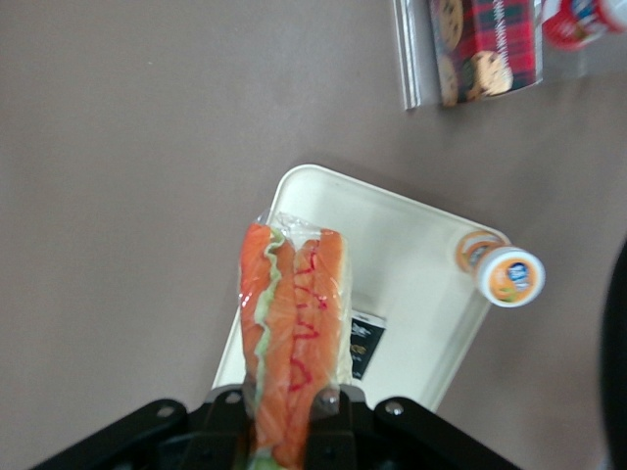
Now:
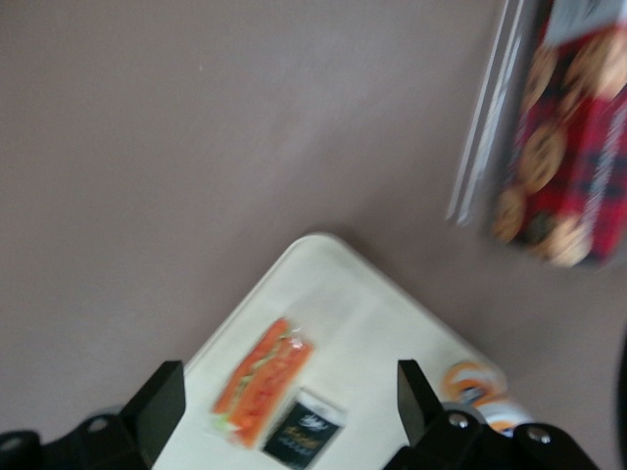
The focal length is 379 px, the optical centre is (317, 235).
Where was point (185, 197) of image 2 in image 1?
[178, 179]
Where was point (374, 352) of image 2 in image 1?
[387, 253]
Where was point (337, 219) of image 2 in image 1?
[310, 148]
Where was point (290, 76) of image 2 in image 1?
[222, 40]
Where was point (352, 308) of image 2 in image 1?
[353, 222]
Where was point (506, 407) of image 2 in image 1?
[509, 248]
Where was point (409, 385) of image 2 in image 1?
on the gripper
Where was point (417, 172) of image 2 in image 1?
[362, 79]
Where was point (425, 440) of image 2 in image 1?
on the gripper
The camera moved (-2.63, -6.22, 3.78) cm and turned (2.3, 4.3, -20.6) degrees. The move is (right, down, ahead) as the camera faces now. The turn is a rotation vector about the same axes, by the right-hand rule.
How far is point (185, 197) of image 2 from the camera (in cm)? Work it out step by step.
Match in image 1: (178, 179)
Lens distortion: small
With the camera's turn undone = (178, 179) rotated by (-2.3, -4.3, 20.6) degrees = (173, 142)
Disparity in y = 142 - 197 = -55 px
Pixels from centre = 142 - 235 = -93 px
Depth = (focal length * move down - pixels from centre * move ahead) / disparity = (379 * (-6.22) - (-93) * 3.78) / (-55) = (-2357.38 - (-351.54)) / (-55) = -2005.84 / (-55) = 36.5 cm
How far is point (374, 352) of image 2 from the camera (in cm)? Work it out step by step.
Match in image 1: (387, 253)
Lens distortion: small
With the camera's turn undone = (387, 253) rotated by (-2.3, -4.3, 20.6) degrees = (345, 286)
Disparity in y = 286 - 352 = -66 px
Pixels from centre = 286 - 235 = 51 px
Depth = (focal length * move down - pixels from centre * move ahead) / disparity = (379 * (-6.22) - 51 * 3.78) / (-66) = (-2357.38 - 192.78) / (-66) = -2550.16 / (-66) = 38.6 cm
